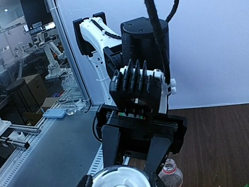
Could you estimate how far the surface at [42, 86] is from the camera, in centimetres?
285.5 centimetres from the camera.

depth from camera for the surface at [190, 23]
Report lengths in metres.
Its depth is about 0.575 metres.

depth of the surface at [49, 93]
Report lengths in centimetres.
I'd estimate 301.2 centimetres.

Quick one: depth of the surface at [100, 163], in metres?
Around 0.564 metres.

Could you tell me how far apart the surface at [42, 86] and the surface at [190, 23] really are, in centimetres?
I get 285.3 centimetres.

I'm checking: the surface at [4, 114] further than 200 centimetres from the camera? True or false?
true

